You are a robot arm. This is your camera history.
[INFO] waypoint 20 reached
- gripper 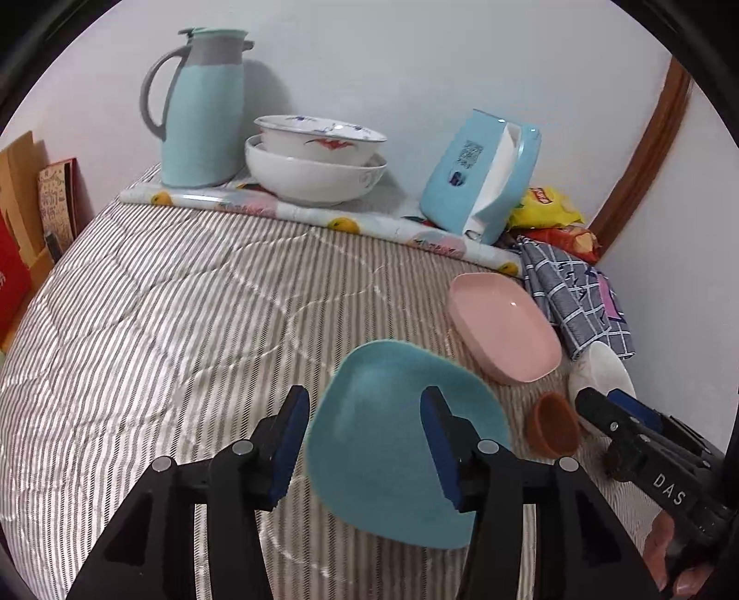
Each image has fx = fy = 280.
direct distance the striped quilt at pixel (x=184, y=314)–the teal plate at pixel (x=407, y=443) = 208 mm
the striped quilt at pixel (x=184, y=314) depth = 210 mm
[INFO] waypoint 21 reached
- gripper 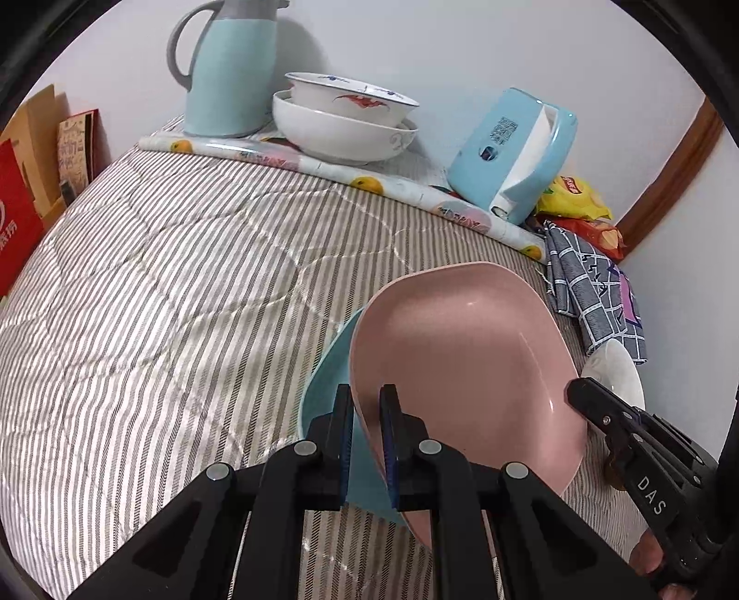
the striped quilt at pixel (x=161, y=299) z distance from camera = 174 mm
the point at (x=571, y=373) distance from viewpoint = 145 mm
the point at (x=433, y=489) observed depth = 65 mm
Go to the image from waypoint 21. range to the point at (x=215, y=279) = 198 mm
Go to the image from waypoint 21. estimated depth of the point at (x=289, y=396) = 173 mm
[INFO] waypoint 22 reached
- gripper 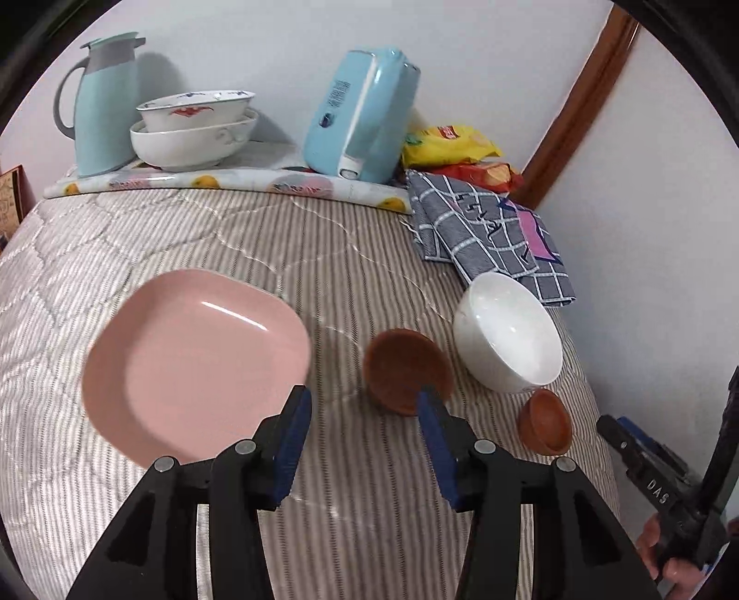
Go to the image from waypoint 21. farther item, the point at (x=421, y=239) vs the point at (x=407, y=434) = the point at (x=421, y=239)
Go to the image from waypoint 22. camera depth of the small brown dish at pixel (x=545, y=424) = 234 mm
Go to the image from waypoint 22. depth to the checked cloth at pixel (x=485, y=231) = 349 mm
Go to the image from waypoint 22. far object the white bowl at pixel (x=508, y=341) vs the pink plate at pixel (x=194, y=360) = the white bowl
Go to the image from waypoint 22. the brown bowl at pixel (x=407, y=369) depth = 224 mm
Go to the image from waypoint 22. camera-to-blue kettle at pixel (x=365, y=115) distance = 247 mm
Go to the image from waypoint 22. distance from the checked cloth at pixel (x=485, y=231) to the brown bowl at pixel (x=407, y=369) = 242 mm
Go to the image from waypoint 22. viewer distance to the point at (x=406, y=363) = 225 mm
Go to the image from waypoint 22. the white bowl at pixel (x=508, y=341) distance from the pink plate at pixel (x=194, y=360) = 289 mm
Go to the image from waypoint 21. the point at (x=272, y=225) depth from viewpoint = 242 mm
